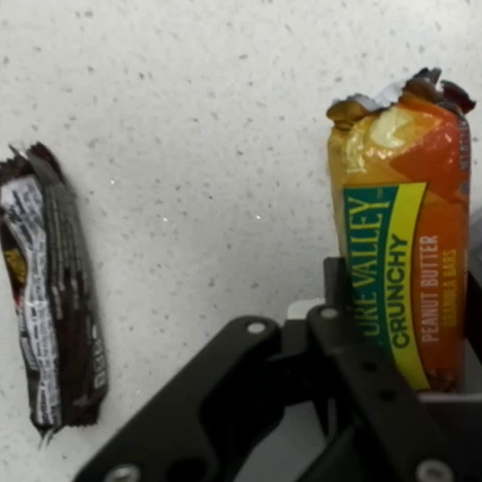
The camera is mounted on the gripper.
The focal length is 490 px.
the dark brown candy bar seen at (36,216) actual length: 0.124m
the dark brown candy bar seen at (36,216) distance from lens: 0.196m
